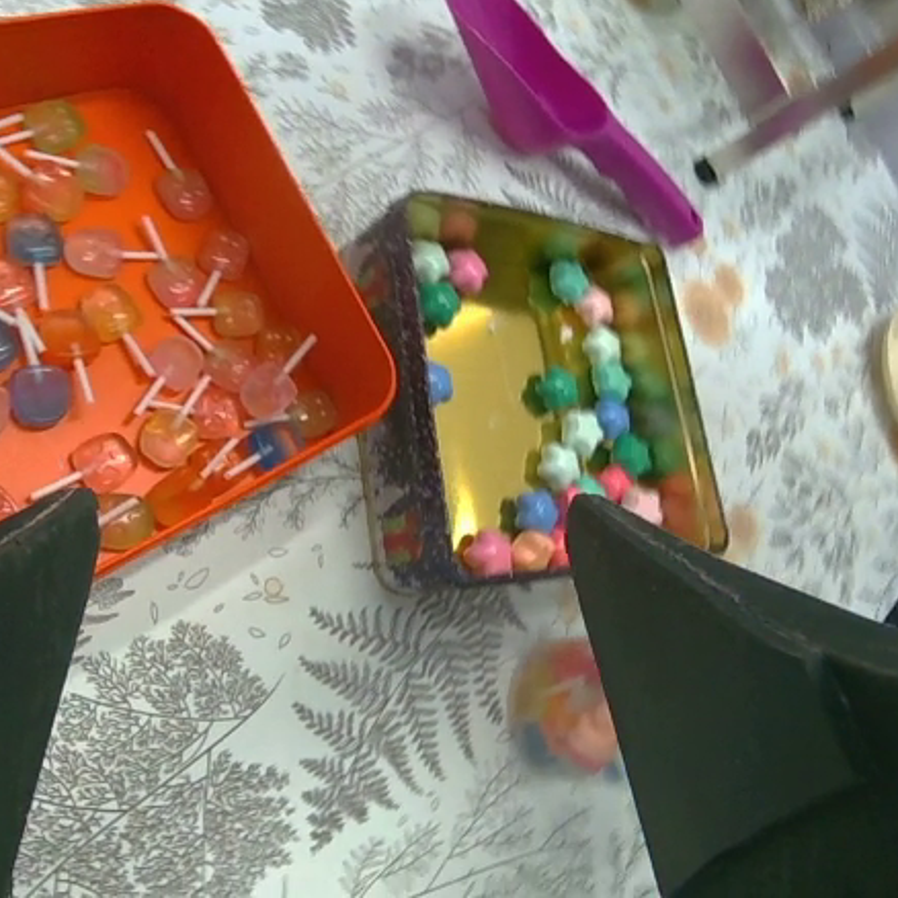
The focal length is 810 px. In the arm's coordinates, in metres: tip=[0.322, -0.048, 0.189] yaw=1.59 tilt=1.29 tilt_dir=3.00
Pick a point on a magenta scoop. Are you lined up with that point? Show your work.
Magenta scoop: at (548, 107)
Where the gripper would land, going straight down: (111, 612)
Gap right in the picture: about 0.212 m
Gap up in the picture: about 0.294 m
Picture right, in the arm's axes = (cos(yaw), sin(yaw)) = (cos(1.59), sin(1.59)) = (-0.019, 1.000)
Picture up, in the arm's axes = (-sin(yaw), cos(yaw)) = (-1.000, -0.019)
Move = gap right * picture right + gap up * picture up = 0.212 * (-0.019, 1.000) + 0.294 * (-1.000, -0.019) = (-0.298, 0.206) m
Target = tip + move = (0.322, -0.048) + (-0.298, 0.206) = (0.024, 0.158) m
Distance to move = sqrt((-0.298)^2 + 0.206^2) = 0.362 m
Lined up (within 0.02 m)? 0.362 >= 0.02, so no
